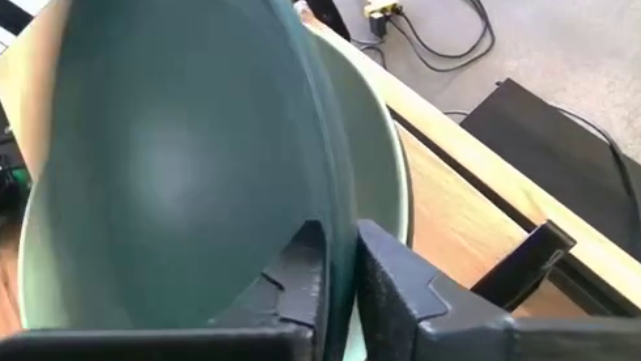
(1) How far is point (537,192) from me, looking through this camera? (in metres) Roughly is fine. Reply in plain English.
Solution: I'd estimate 0.31 meters.
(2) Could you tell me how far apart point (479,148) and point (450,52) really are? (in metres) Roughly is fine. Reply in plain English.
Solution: The distance is about 1.09 meters.
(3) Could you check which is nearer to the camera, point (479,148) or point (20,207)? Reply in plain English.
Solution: That would be point (479,148).
